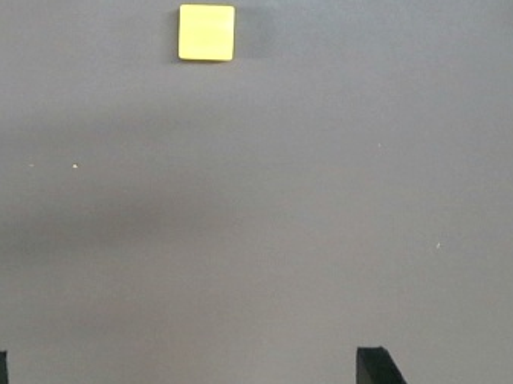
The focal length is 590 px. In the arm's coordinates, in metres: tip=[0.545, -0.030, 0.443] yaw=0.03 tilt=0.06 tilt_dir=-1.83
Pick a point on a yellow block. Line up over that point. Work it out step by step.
Yellow block: at (206, 25)
Spot straight below the gripper: (214, 130)
Gap right in the picture ≈ -0.004 m
Gap up in the picture ≈ 0.104 m
Picture right, in the arm's axes = (cos(yaw), sin(yaw)) = (cos(0.03), sin(0.03)) = (1.000, 0.030)
Picture up, in the arm's axes = (-sin(yaw), cos(yaw)) = (-0.030, 1.000)
Move = gap right * picture right + gap up * picture up = -0.004 * (1.000, 0.030) + 0.104 * (-0.030, 1.000) = (-0.007, 0.104) m
New position = tip + move = (0.545, -0.030) + (-0.007, 0.104) = (0.538, 0.074) m
Length of the move = sqrt((-0.007)^2 + 0.104^2) = 0.104 m
Lined up before the move (within 0.02 m)? 0.104 >= 0.02, so no
